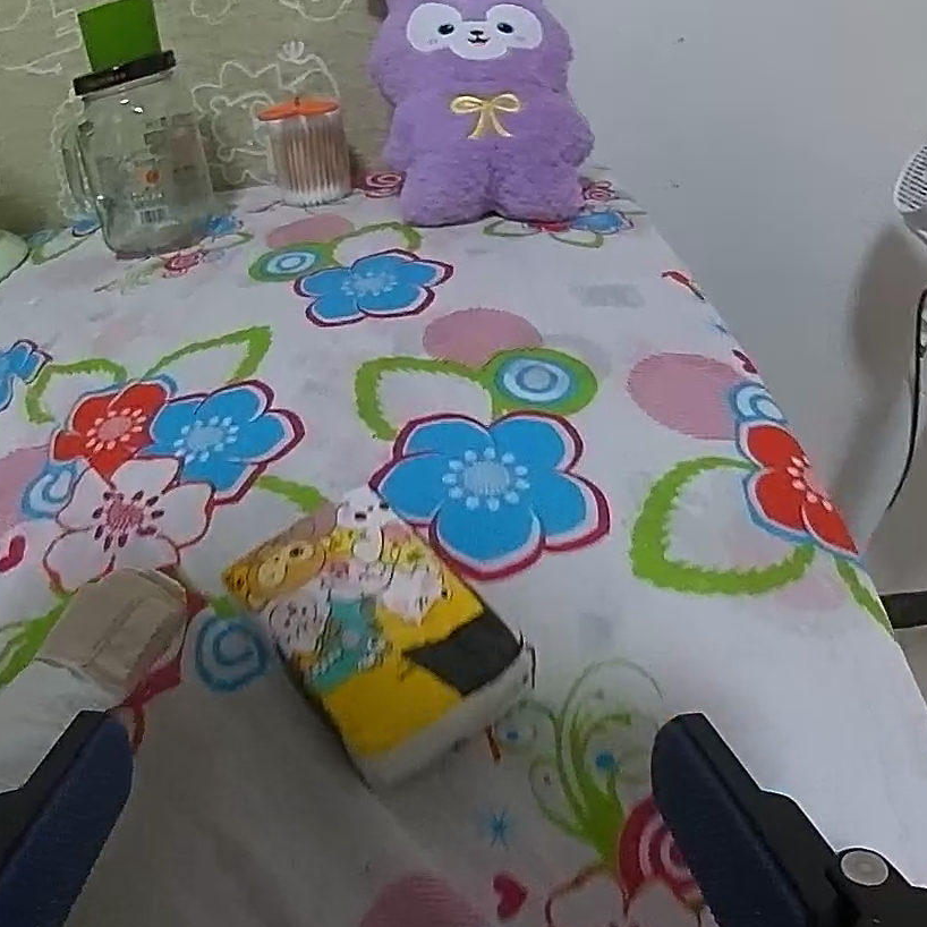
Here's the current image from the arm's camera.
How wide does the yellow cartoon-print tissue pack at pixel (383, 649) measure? 4.8 cm
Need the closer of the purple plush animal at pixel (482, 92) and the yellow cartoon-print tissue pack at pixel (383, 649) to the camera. the yellow cartoon-print tissue pack
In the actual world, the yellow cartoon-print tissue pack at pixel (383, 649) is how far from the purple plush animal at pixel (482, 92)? 37.6 cm
